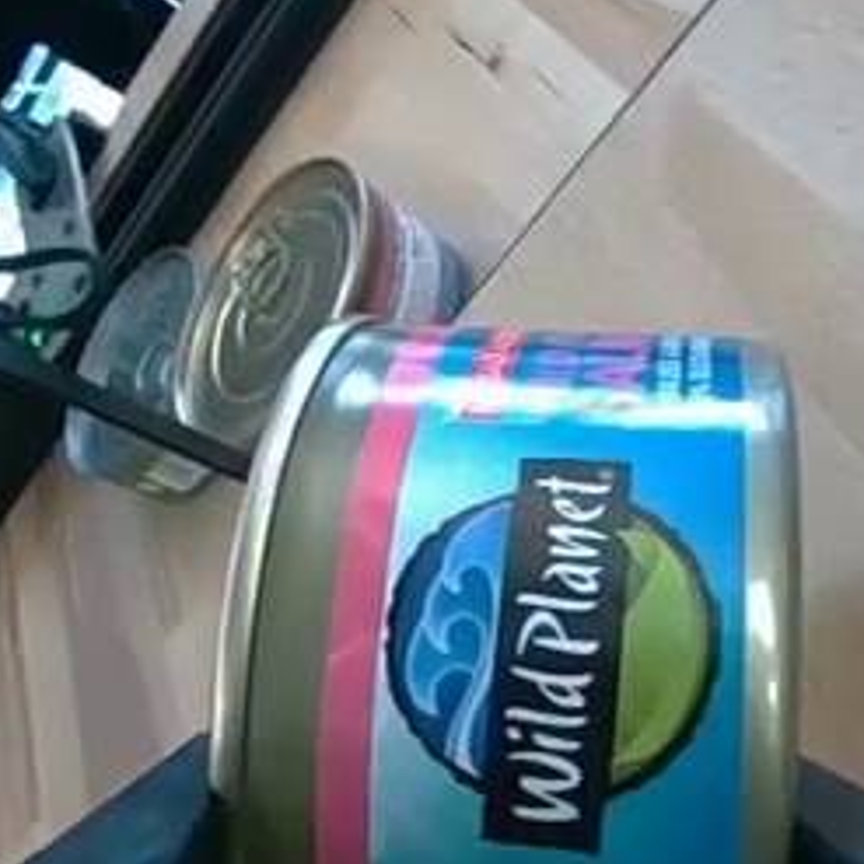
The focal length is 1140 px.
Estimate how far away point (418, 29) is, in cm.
37.6
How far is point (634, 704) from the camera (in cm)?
8.3
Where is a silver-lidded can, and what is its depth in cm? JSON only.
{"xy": [334, 257], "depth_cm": 29.2}
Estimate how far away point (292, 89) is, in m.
0.438
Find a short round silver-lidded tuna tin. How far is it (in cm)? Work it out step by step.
Position in the image: (505, 687)
Edges: (214, 704), (793, 736)
Apparent size = sqrt((793 - 214)^2 + (736 - 704)^2) = 580 px
Real size ≈ 4.4 cm
Depth = focal length * real size / apparent size = 1140 * 4.4 / 580 = 8.6 cm
